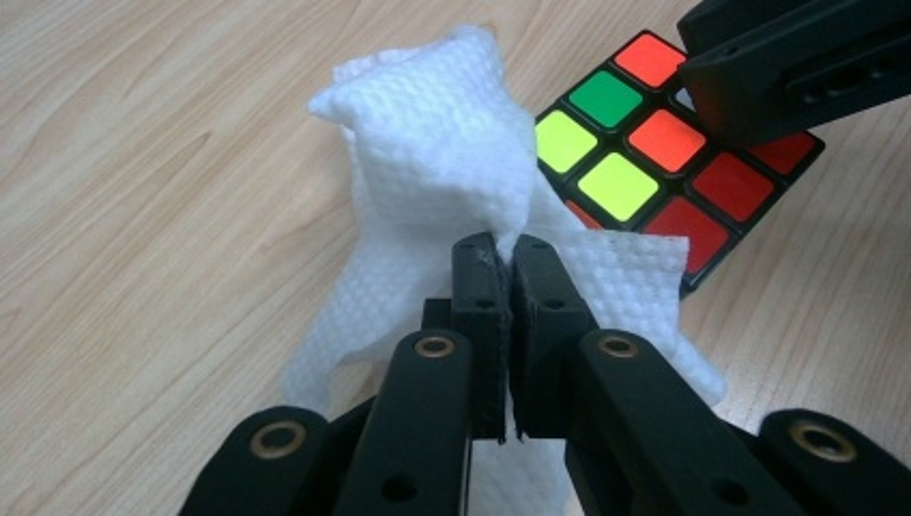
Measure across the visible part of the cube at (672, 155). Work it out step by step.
Real size ≈ 5.4 cm
Opposite edges: (585, 76), (751, 226)
Apparent size = √((751 − 585)² + (226 − 76)²) = 224 px
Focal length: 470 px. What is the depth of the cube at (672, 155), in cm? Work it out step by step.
Depth = focal length × real size / apparent size = 470 × 5.4 / 224 = 11.3 cm
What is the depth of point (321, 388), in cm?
11.8
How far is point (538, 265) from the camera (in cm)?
7.7
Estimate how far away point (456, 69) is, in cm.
9.2
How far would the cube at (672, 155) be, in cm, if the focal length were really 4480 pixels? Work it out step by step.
Depth = focal length × real size / apparent size = 4480 × 5.4 / 224 = 108.0 cm
